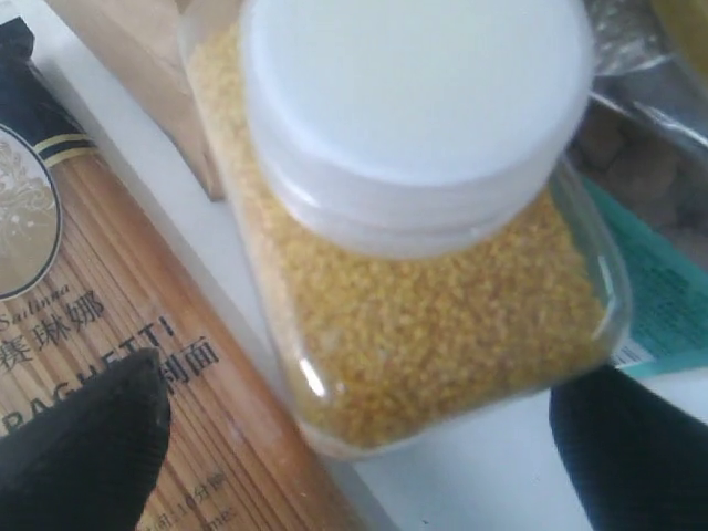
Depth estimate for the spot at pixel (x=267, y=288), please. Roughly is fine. 0.09 metres
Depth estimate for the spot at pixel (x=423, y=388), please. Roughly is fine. 0.08 metres
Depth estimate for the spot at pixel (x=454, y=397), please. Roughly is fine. 0.09 metres
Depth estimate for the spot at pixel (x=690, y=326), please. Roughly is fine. 0.12 metres
